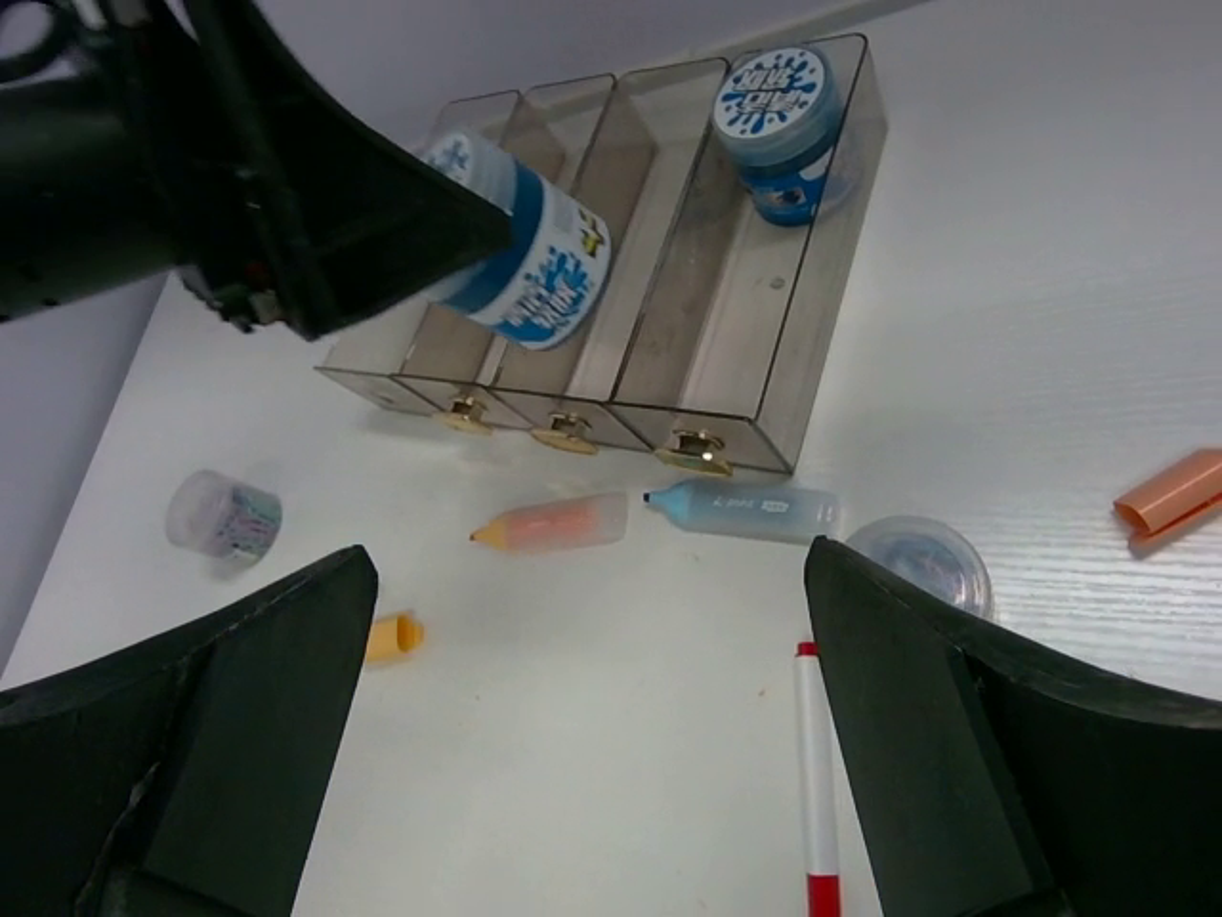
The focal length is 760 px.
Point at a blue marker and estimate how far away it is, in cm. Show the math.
Location: (766, 514)
Endpoints: (646, 500), (837, 520)
Apparent span = √((837 − 646)² + (520 − 500)²) = 192 px
Real span ≈ 10.0 cm
Distance = focal length × real span / apparent span = 760 × 10.0 / 192 = 39.6 cm
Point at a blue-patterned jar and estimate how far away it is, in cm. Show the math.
Location: (778, 109)
Endpoints: (735, 162), (841, 109)
Apparent span = √((841 − 735)² + (162 − 109)²) = 119 px
Real span ≈ 5.7 cm
Distance = focal length × real span / apparent span = 760 × 5.7 / 119 = 36.4 cm
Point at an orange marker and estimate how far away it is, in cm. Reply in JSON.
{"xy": [587, 520], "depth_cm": 41.4}
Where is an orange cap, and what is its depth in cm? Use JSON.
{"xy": [1180, 495], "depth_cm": 27.6}
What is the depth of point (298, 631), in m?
0.114
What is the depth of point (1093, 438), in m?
0.315
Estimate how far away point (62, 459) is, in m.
0.743
